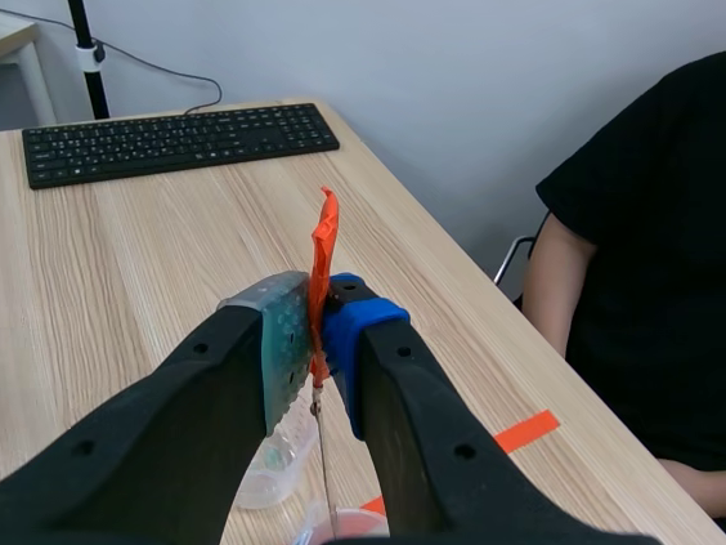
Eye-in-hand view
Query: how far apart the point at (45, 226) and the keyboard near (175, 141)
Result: 21.5 centimeters
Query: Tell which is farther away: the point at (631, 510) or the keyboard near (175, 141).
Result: The keyboard near (175, 141)
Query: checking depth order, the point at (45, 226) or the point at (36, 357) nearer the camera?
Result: The point at (36, 357)
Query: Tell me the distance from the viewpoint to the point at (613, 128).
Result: 65.3 centimeters
